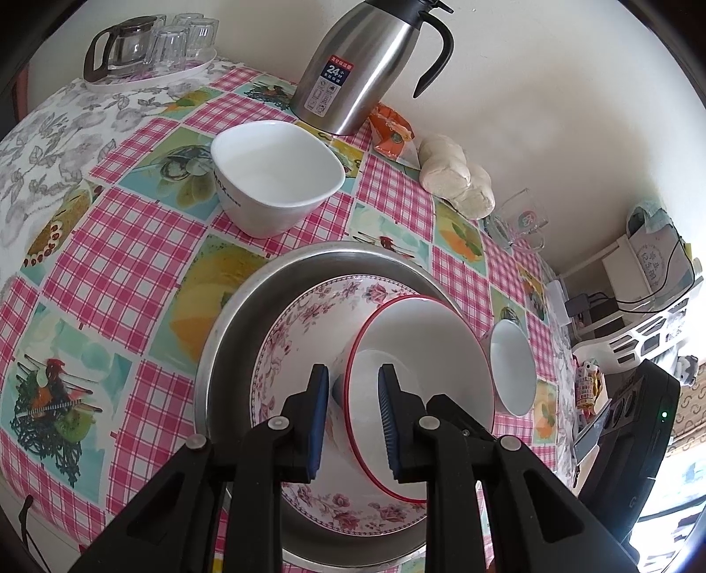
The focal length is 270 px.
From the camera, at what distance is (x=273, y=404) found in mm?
144

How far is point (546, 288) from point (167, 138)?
781 millimetres

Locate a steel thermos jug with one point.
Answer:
(366, 61)

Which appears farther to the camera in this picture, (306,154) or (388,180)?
(388,180)

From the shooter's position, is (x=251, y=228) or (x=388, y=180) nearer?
(x=251, y=228)

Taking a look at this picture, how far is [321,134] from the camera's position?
0.342 meters

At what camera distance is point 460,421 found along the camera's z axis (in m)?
0.141

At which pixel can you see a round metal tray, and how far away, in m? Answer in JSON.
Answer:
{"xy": [230, 335], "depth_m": 0.130}

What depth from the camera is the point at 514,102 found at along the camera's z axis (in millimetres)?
350

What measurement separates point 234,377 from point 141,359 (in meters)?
0.090

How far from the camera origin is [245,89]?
0.308 metres

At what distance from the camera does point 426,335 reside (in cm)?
17.2

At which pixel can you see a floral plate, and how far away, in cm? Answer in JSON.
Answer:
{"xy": [304, 325], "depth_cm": 17.2}

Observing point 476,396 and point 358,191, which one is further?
point 358,191

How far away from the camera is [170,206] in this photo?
19.4 centimetres

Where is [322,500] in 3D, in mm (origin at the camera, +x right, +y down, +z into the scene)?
(-17, 118, 129)

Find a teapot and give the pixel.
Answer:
(145, 48)

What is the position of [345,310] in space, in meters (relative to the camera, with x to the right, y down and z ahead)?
(-0.005, 0.005, 0.195)

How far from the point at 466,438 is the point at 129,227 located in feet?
0.886

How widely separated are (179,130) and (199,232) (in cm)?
16.5

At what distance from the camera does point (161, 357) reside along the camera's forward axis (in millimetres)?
154

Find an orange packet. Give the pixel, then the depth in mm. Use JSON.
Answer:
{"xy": [391, 132], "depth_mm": 359}

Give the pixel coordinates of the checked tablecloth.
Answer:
(110, 264)
